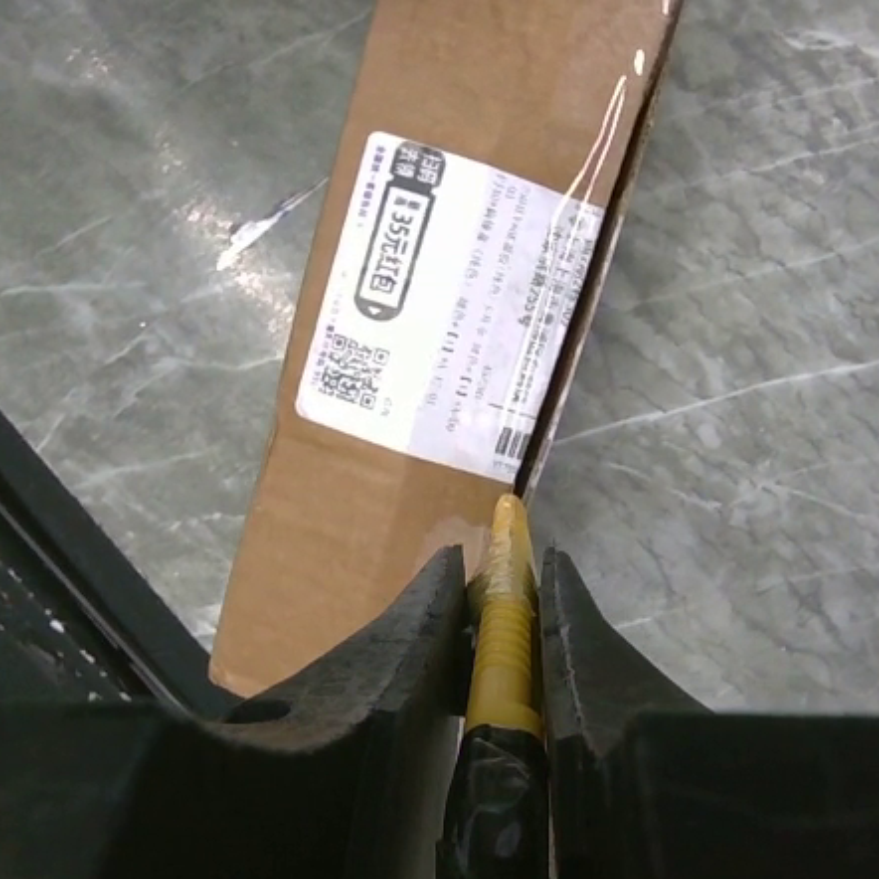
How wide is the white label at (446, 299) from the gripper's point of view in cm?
~6.1 cm
